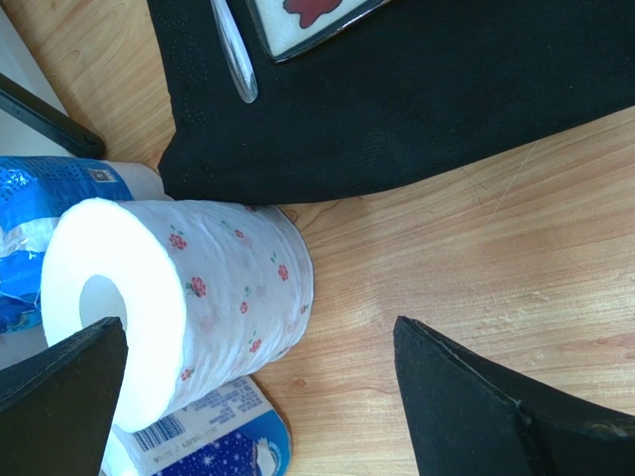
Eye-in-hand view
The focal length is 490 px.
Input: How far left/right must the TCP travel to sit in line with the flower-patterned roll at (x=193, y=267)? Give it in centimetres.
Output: Left: 2.8 cm
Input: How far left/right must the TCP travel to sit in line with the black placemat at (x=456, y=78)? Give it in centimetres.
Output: Right: 9.0 cm
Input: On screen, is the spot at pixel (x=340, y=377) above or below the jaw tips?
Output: Below
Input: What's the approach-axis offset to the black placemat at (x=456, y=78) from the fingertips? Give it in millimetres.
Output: 128 mm
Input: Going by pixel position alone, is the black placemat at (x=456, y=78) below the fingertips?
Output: No
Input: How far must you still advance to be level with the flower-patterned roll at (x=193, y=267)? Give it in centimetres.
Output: 5.5 cm
